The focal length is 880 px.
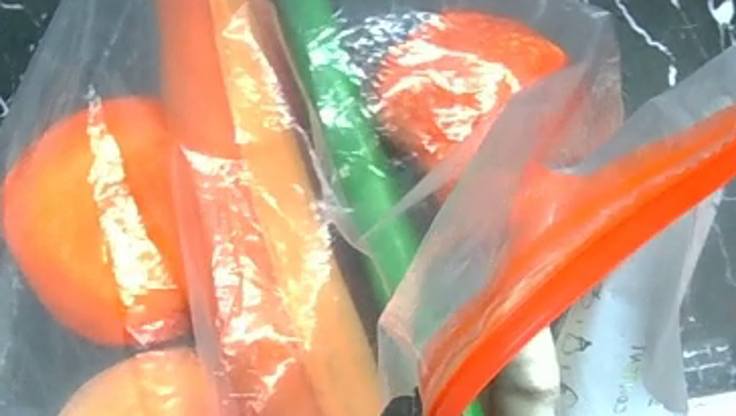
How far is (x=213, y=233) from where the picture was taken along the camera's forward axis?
0.25 meters

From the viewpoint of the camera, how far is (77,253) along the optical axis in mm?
267

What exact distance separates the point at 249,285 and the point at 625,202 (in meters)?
0.14

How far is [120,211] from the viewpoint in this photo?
265 millimetres

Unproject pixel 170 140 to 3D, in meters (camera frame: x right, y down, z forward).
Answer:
(-0.057, -0.019, 0.266)

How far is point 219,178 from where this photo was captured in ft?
0.84

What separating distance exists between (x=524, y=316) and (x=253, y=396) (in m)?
0.13

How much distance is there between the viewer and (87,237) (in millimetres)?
266

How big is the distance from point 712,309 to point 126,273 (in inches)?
7.81

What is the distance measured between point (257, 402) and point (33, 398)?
9.7 cm

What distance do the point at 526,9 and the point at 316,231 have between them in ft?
0.41

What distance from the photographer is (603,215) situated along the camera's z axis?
12.7 centimetres

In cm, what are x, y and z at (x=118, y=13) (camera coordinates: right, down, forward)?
(-8.2, -6.4, 30.7)

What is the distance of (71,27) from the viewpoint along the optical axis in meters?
0.31

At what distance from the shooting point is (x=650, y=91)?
1.034 feet

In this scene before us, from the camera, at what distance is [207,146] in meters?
0.26

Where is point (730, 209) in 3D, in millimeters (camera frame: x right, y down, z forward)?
(132, 0, 309)
